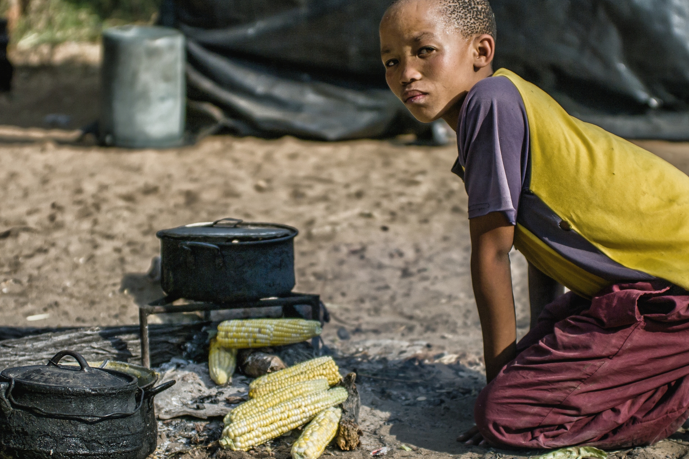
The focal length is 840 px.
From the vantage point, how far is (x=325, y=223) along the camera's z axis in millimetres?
5921

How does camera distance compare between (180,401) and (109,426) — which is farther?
(180,401)

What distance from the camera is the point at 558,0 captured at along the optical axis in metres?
7.30

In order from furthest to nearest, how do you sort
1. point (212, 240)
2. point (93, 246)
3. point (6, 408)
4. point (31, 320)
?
point (93, 246)
point (31, 320)
point (212, 240)
point (6, 408)

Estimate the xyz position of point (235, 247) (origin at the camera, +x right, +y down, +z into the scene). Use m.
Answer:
(-0.47, 0.08, 3.66)

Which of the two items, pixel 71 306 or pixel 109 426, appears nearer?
pixel 109 426

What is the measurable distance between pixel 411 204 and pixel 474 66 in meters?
3.17

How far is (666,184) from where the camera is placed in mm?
3022

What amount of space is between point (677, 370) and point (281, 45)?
5564mm

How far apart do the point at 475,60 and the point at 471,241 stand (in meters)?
0.67

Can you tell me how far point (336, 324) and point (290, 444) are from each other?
1.46m

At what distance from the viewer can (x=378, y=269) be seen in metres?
5.38

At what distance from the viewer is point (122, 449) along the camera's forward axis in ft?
8.65

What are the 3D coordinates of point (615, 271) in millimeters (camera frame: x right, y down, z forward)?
(974, 151, 2989)

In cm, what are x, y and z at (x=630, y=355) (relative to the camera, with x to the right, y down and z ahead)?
(104, 46, 301)

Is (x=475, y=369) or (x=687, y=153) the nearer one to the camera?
(x=475, y=369)

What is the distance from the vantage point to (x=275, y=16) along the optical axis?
25.5ft

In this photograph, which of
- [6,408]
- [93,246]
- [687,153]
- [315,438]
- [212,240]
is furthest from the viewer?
[687,153]

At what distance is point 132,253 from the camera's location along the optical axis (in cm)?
546

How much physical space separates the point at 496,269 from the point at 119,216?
3.64 metres

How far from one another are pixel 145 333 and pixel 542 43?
5000mm

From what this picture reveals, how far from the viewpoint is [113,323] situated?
4697 millimetres

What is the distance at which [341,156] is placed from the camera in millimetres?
7438
